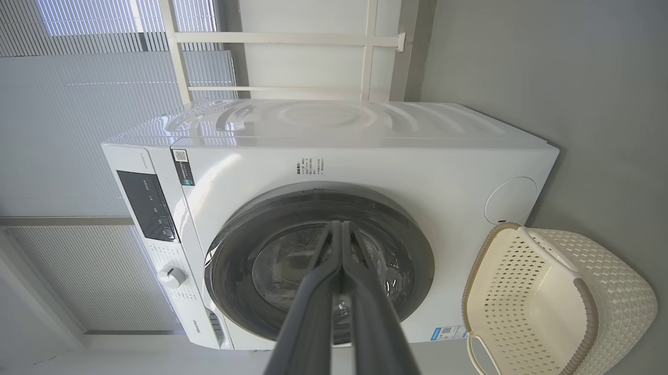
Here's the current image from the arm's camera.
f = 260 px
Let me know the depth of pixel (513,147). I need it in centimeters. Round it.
43 centimeters
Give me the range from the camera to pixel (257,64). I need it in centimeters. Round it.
105 centimeters
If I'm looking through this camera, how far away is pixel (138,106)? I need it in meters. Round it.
1.13 meters
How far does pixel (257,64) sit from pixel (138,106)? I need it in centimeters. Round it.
59 centimeters
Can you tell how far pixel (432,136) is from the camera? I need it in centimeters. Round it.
45 centimeters
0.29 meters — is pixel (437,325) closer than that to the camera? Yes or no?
no
